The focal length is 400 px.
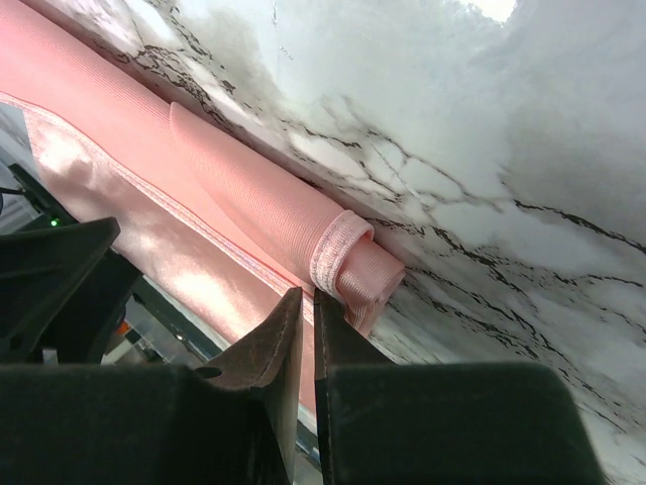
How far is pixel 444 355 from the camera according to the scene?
5.08 inches

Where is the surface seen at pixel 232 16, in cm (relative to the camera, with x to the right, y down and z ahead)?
(-2.2, -5.3, 9.2)

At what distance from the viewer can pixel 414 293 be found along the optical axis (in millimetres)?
117

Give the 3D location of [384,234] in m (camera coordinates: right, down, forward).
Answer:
(0.016, -0.003, 0.109)

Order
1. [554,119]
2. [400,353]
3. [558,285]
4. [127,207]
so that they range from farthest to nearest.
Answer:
1. [127,207]
2. [400,353]
3. [558,285]
4. [554,119]

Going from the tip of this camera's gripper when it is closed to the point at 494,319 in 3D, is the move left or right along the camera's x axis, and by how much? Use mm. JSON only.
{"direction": "right", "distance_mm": 50}

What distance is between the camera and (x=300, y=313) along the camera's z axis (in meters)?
0.135

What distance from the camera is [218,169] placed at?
12.2 cm

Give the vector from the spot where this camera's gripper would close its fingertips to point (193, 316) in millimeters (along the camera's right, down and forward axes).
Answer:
(-116, 47, 217)

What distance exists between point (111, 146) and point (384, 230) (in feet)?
0.398

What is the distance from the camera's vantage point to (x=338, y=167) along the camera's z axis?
0.103 meters

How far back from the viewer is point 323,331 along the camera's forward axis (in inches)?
3.98

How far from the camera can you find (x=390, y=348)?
0.150m

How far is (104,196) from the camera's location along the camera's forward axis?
9.77 inches

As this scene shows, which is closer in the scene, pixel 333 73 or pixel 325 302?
pixel 333 73

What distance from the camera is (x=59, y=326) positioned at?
26.9cm

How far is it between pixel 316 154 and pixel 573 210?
6.1 centimetres

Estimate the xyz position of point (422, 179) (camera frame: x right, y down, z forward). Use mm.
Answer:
(21, -14, 87)

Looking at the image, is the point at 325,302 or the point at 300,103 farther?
the point at 325,302

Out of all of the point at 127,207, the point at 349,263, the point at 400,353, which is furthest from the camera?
the point at 127,207

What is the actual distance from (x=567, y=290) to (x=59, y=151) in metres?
0.268

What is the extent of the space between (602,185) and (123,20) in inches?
5.37

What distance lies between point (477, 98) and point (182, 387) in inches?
2.50

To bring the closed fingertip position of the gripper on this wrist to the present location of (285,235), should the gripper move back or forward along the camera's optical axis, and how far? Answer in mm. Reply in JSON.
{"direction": "back", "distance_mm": 36}

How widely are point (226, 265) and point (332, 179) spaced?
112 mm

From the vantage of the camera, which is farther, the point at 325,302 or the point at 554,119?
the point at 325,302

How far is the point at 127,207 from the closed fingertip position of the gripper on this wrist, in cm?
15.2
